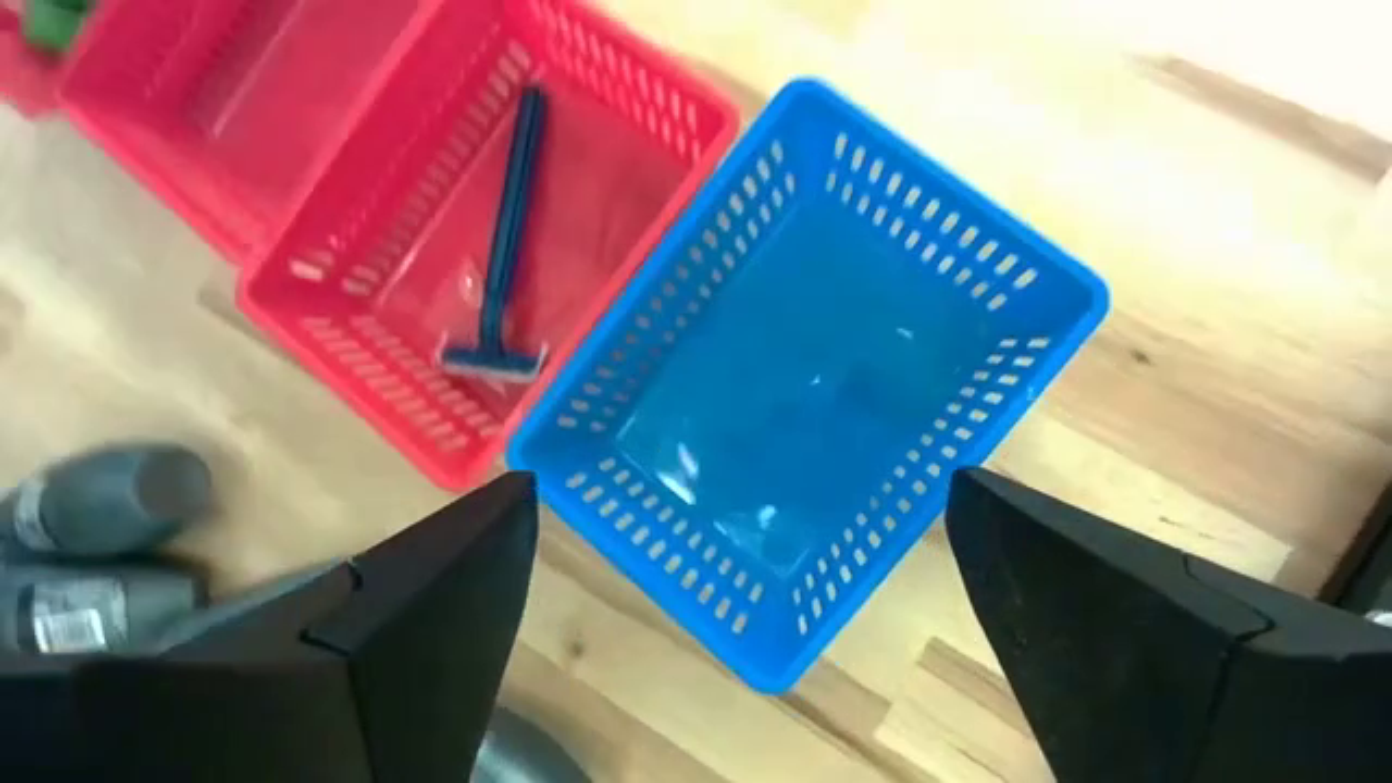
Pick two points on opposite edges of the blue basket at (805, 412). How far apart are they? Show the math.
Real size ≈ 14.9 cm
Opposite edges: (629, 577), (962, 181)
Apparent size = √((962 - 629)² + (577 - 181)²) = 517 px
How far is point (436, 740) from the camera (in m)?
0.075
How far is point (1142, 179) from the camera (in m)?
0.243
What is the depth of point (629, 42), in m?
0.215
